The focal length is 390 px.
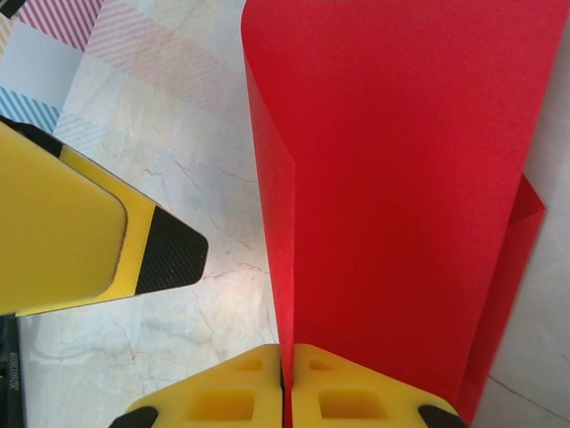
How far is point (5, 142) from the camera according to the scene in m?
0.049

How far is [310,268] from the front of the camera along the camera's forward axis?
112 millimetres

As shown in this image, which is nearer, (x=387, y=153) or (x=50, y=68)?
(x=387, y=153)

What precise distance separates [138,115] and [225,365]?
0.252m

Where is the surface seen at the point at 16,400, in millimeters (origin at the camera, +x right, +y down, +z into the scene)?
(-228, 159, 322)

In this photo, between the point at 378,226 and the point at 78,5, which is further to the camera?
the point at 78,5

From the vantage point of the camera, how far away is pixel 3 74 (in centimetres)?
49.0

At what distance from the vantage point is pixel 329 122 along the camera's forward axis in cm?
12.5

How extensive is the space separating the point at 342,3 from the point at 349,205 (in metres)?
0.076

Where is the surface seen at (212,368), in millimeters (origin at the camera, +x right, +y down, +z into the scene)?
(-14, 30, 76)

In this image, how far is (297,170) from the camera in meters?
0.126

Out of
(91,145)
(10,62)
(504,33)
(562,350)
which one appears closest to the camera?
(562,350)

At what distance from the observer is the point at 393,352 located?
3.70 inches

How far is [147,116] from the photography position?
27.2cm

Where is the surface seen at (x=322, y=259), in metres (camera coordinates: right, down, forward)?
(0.011, 0.013, 0.111)

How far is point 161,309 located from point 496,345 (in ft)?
0.506

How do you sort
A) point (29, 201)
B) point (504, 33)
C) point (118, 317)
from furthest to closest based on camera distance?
point (118, 317) > point (504, 33) > point (29, 201)

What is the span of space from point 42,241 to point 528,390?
0.305ft

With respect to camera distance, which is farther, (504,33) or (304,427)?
(504,33)

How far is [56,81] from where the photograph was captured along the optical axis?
0.521m

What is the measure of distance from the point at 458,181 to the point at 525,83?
0.027m

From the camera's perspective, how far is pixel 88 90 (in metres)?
0.423
